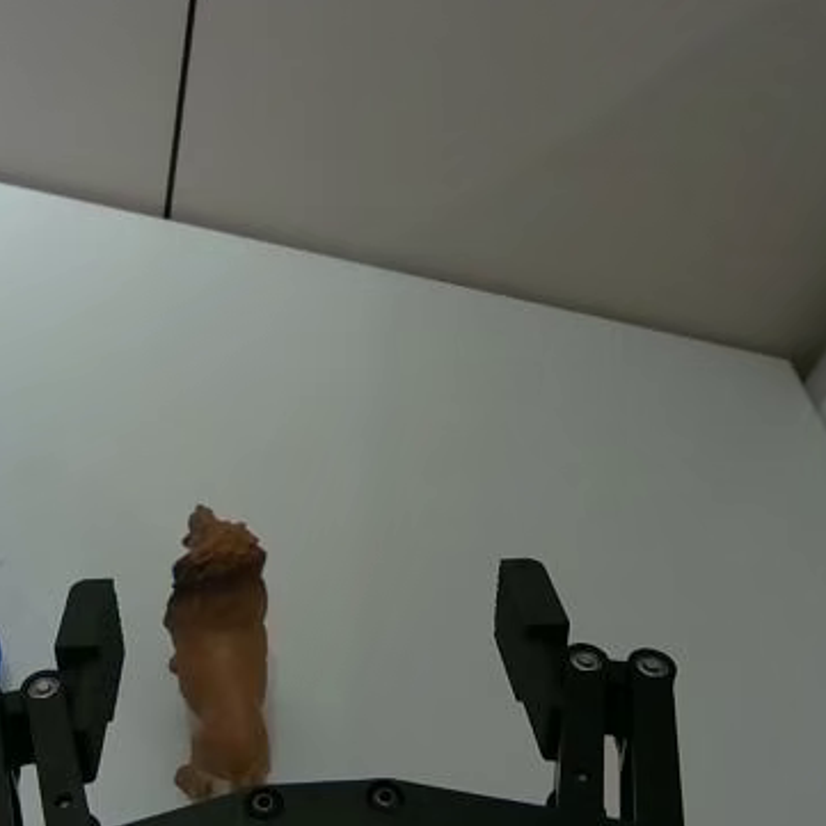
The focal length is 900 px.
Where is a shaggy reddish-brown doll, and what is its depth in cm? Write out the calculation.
Pixel: (218, 602)
Opposite edges: (175, 653), (266, 652)
Size in the image = sqrt((266 - 175)^2 + (653 - 652)^2) = 91 px
Real size: about 2.9 cm
Depth = focal length * real size / size in the image = 900 * 2.9 / 91 = 28.7 cm
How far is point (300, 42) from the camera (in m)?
0.514
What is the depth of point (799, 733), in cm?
35.8
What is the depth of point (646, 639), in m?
0.383
